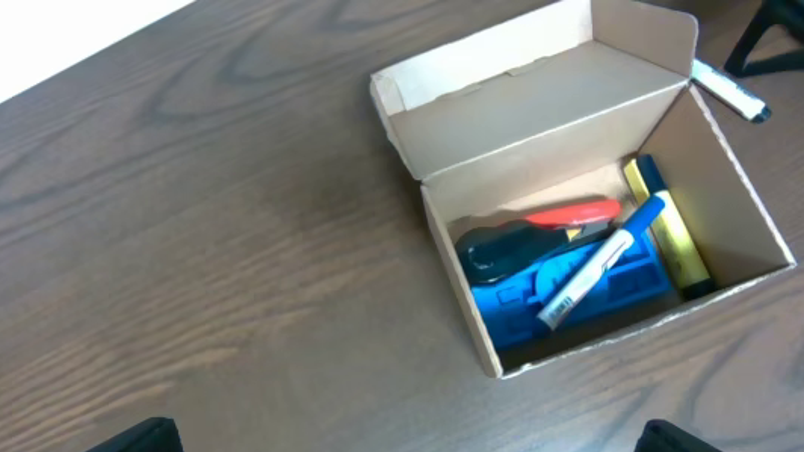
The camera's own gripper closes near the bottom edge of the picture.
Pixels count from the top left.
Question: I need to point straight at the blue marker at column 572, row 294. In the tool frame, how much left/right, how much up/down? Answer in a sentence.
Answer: It's 12.3 cm right and 9.9 cm down in the gripper's frame.

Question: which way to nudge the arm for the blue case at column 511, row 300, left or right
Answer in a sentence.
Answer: Relative to the end effector, the blue case falls on the right.

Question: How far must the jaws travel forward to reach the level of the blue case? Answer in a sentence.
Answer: To be level with the blue case, the gripper must still advance 26.3 cm.

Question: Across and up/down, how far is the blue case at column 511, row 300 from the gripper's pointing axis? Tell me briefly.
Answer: You'd move 8.5 cm right and 11.5 cm down.

